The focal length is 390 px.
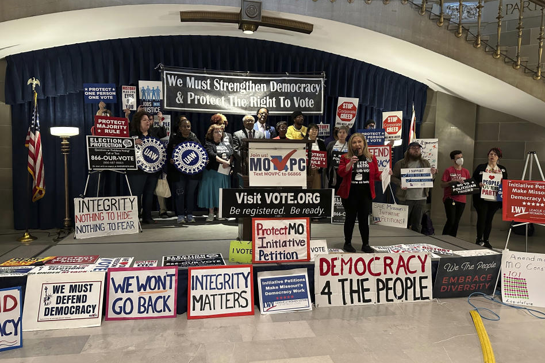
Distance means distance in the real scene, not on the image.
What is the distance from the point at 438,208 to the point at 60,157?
6.27 metres

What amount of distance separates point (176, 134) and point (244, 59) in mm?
1913

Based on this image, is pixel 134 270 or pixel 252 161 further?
pixel 252 161

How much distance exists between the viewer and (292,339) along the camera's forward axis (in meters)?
2.55

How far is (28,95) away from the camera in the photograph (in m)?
5.48

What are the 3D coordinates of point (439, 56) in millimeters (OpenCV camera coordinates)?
(2276, -1704, 5366)

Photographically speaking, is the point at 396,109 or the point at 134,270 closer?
the point at 134,270

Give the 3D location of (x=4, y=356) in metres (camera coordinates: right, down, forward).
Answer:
(-1.56, 1.02, 2.28)

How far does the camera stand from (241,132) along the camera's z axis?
220 inches

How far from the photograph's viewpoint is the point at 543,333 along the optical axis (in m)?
2.76

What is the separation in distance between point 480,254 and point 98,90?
5023mm

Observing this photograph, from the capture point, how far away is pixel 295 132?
568cm

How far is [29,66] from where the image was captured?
5.47 metres

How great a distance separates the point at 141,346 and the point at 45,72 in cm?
468

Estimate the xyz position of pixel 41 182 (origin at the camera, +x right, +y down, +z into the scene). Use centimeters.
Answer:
(-302, 1, 512)

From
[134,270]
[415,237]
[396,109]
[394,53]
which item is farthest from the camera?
[396,109]

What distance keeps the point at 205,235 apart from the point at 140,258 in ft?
3.53

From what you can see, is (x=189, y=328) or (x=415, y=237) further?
(x=415, y=237)

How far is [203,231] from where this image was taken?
4.76 metres

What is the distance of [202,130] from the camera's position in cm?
633

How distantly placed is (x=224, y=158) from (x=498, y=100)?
4.37 m

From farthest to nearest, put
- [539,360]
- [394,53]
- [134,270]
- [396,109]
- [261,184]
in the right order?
1. [396,109]
2. [394,53]
3. [261,184]
4. [134,270]
5. [539,360]

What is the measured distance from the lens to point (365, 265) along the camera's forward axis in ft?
10.4
